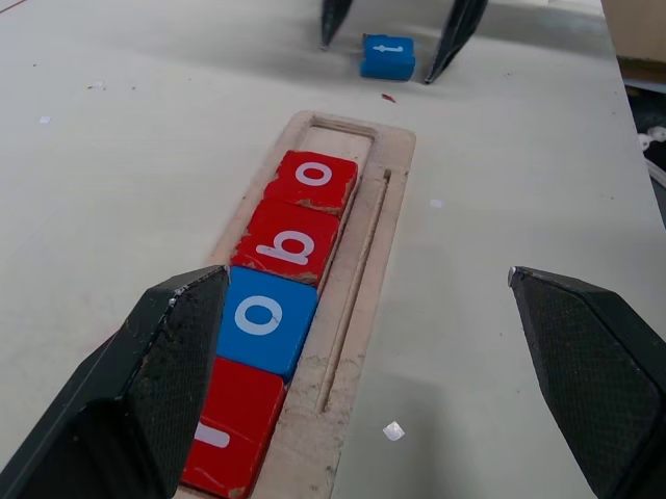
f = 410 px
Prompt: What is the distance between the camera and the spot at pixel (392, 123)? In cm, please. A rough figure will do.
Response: 21

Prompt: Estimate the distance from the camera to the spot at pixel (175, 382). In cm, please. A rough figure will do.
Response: 7

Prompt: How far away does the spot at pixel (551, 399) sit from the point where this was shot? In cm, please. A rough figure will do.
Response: 9

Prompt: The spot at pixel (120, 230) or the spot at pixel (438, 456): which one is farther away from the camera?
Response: spot at pixel (120, 230)

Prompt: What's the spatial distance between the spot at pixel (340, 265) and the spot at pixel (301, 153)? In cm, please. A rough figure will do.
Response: 6

